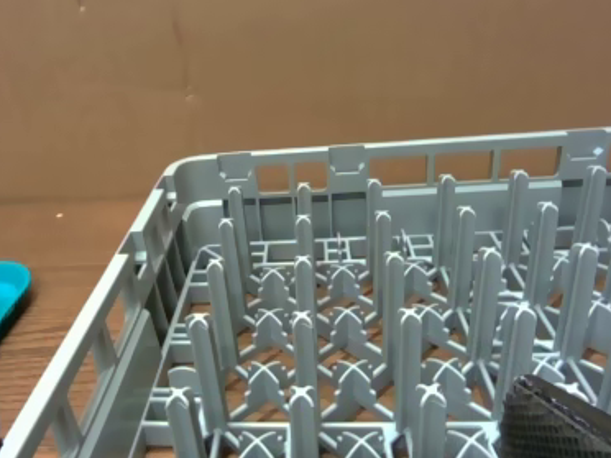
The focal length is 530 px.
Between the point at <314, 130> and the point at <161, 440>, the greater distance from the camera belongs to the point at <314, 130>.
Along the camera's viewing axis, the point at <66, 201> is 25.4 inches out.
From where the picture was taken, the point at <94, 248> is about 21.1 inches away.
